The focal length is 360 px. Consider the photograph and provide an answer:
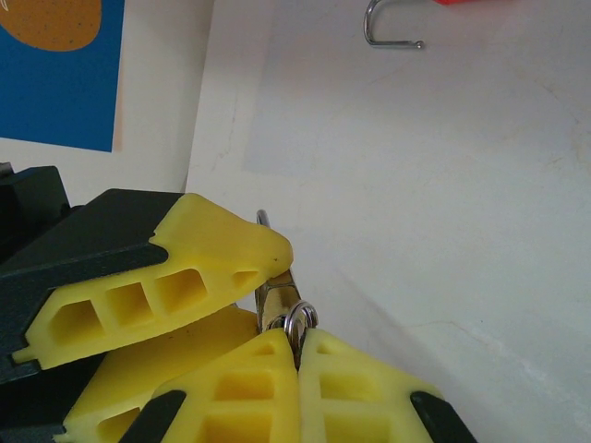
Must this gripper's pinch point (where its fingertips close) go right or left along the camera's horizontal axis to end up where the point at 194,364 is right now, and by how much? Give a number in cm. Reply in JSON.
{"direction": "left", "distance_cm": 2.9}

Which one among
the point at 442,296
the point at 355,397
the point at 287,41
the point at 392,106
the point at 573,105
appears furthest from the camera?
the point at 287,41

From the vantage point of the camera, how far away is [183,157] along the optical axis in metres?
0.694

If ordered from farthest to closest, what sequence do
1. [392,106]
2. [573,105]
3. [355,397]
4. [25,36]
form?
[25,36], [392,106], [573,105], [355,397]

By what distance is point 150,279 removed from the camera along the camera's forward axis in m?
0.086

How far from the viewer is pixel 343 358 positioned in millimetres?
75

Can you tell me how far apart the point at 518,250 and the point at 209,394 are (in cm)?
13.6

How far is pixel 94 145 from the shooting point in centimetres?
62.4

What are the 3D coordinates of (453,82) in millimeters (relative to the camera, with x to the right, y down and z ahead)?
(79, -69, 179)

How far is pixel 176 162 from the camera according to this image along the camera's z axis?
2.276 ft

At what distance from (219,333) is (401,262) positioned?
0.406ft

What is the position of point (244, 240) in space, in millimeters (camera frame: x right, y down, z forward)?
(-14, 5, 100)

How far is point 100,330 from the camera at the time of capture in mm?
87

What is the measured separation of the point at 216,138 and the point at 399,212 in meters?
0.377

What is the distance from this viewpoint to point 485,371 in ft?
0.510

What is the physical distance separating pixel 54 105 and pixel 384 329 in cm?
62.5

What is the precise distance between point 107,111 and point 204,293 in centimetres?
63.1

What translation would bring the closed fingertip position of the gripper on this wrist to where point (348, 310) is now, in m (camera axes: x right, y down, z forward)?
(0.035, 0.025, 0.145)

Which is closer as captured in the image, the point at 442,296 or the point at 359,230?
the point at 442,296

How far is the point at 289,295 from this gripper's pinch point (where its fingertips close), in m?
0.014

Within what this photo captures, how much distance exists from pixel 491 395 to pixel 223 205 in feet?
1.244

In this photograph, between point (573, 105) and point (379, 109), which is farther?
point (379, 109)

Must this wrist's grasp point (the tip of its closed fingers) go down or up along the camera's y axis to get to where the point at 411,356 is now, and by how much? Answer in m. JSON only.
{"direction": "down", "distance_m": 0.038}

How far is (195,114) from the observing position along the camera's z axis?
0.674 metres

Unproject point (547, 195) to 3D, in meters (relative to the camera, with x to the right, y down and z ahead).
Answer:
(0.098, -0.010, 0.138)

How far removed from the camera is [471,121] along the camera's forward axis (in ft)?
0.553

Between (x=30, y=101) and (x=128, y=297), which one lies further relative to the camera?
(x=30, y=101)
